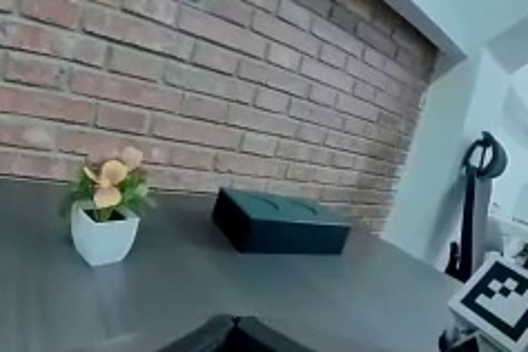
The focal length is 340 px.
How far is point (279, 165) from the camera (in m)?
0.931
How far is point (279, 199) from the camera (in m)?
0.703
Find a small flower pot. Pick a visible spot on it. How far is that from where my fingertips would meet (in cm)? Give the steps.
Where the fingertips would meet: pixel (260, 315), depth ≈ 11.0 cm
Small flower pot: pixel (105, 243), depth ≈ 40.4 cm
Ahead = object depth − fingertip depth = 40.4 − 11.0 = 29.4 cm
Right of the fingertips ≈ -17.4 cm
Down from the fingertips ≈ 5.2 cm
Straight-line distance = √(ahead² + right² + down²) = √(29.4² + (-17.4)² + 5.2²) = 34.6 cm
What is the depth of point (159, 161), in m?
0.736
